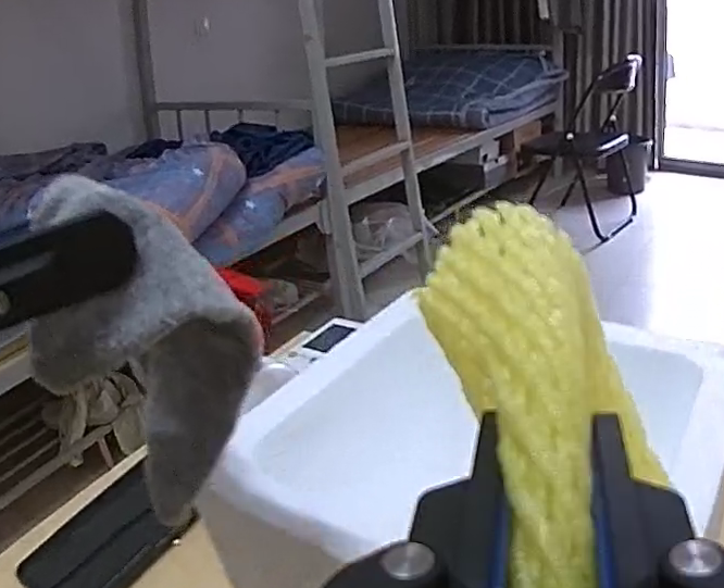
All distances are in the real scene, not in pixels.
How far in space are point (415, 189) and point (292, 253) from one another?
685 millimetres

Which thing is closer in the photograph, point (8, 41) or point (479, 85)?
point (8, 41)

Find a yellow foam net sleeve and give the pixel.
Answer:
[537,325]

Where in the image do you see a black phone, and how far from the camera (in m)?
(102, 564), 0.399 m

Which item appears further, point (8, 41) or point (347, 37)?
point (347, 37)

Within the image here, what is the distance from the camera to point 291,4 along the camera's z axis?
10.069ft

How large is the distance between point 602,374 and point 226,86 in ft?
9.897

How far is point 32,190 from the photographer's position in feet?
5.753

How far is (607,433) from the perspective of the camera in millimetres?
97

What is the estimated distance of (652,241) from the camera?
2635 mm

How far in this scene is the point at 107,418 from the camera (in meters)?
1.677

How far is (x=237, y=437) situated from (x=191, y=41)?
2.762 m

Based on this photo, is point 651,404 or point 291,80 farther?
point 291,80

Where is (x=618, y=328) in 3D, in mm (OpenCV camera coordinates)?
(118, 17, 294)

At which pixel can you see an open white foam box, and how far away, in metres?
[287,499], 0.222 metres

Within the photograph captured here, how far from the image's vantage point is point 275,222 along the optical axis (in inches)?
73.60

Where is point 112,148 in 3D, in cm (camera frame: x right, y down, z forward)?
(-102.6, -54.9, 250.2)

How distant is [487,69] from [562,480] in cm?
347.6

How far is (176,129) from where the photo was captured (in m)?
2.657

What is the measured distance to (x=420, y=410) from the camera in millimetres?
341
